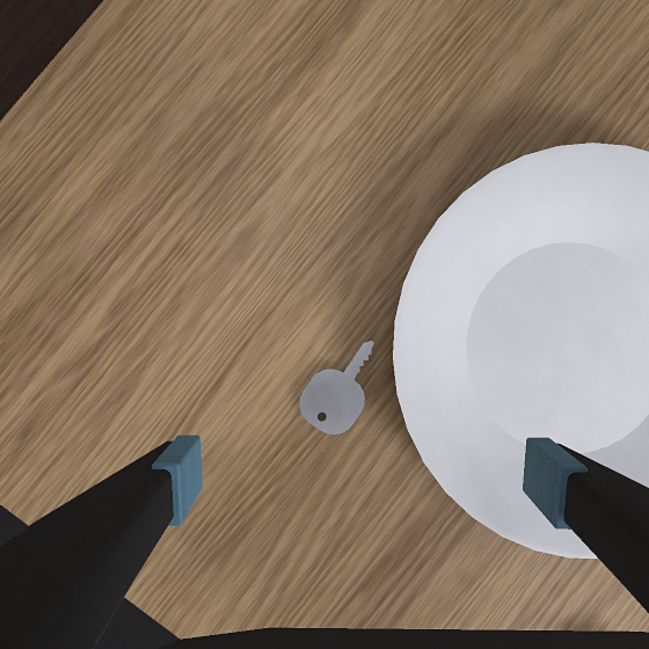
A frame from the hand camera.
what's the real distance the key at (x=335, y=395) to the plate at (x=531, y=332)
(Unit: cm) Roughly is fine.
I'd say 9 cm.
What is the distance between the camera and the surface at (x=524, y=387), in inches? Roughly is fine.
Roughly 7 in from the viewpoint.
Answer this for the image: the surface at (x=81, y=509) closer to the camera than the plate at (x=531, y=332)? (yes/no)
yes
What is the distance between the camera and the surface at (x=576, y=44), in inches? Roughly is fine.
That's 7 in.
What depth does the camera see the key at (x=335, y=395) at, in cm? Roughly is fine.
About 18 cm from the camera.
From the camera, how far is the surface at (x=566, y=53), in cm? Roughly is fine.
About 19 cm from the camera.
